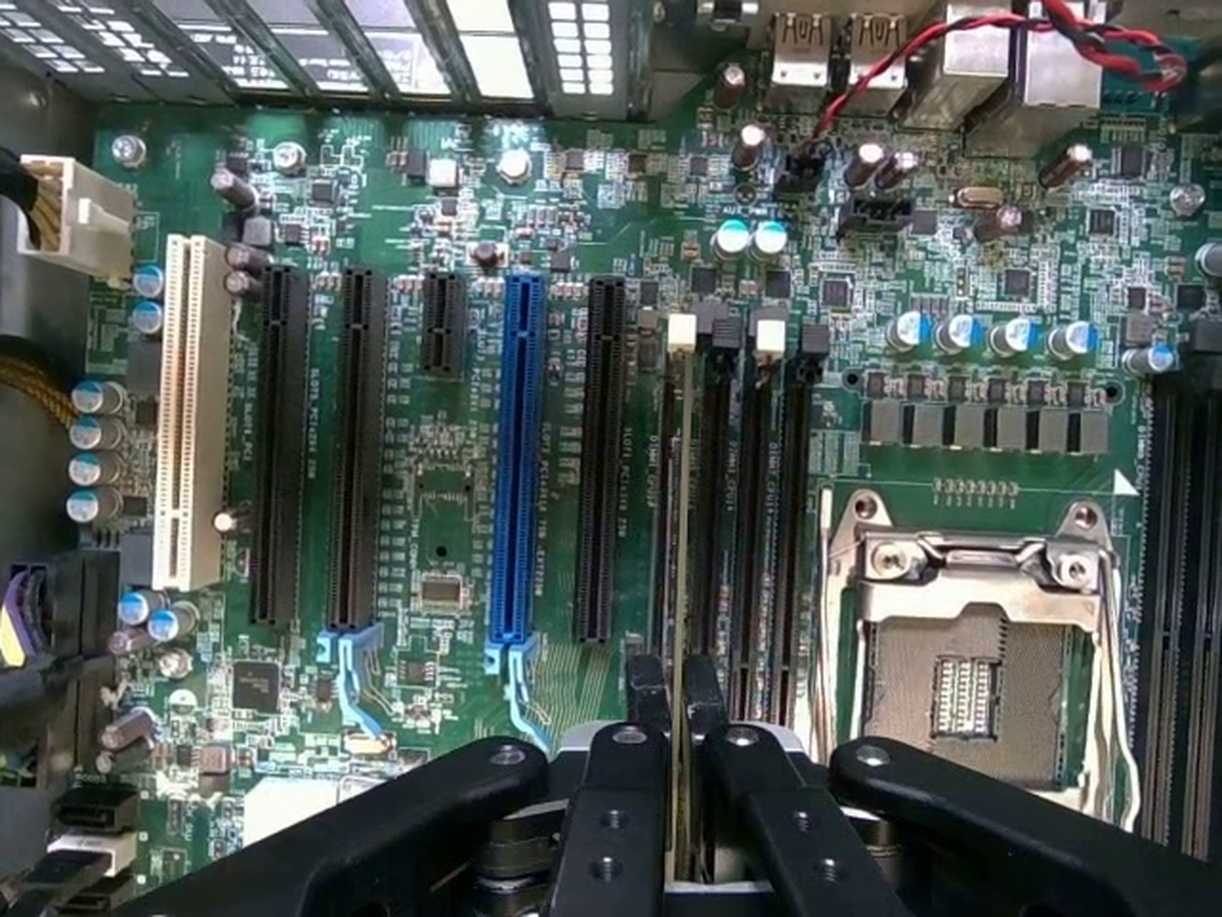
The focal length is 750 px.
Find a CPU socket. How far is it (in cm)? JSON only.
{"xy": [967, 669], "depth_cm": 18.8}
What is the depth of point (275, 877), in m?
0.075
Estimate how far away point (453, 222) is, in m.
0.192
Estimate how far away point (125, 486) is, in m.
0.192
